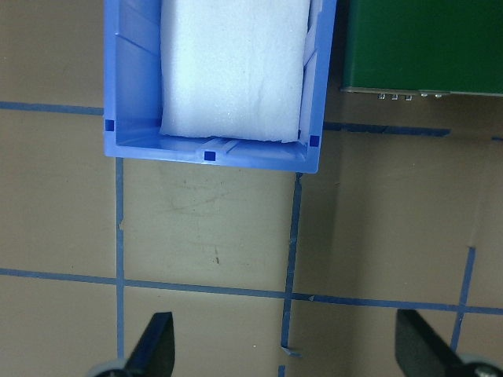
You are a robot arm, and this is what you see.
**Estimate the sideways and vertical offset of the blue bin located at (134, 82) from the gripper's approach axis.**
You'd move 13.5 cm left and 14.2 cm up.

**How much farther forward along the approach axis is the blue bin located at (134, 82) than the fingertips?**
22.4 cm or so.

